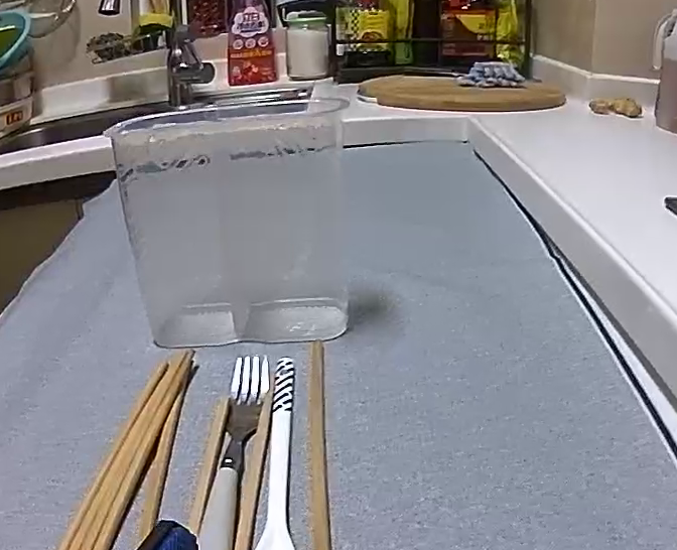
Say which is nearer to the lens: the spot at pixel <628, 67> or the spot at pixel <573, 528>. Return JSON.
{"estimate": "spot at pixel <573, 528>"}

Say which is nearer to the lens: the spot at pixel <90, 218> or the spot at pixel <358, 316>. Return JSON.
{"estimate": "spot at pixel <358, 316>"}

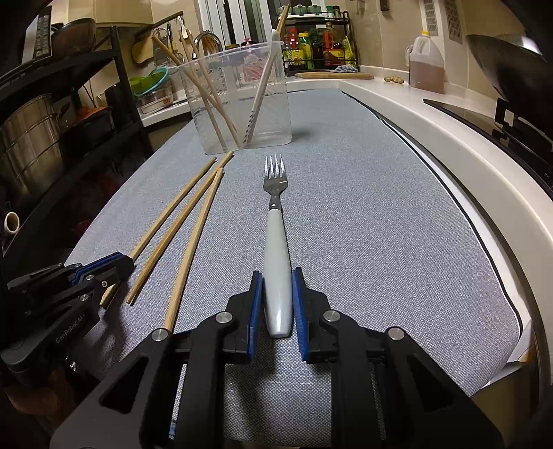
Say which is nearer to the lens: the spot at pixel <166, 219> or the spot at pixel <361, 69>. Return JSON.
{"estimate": "spot at pixel <166, 219>"}

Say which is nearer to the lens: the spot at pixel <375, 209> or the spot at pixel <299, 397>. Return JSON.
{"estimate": "spot at pixel <299, 397>"}

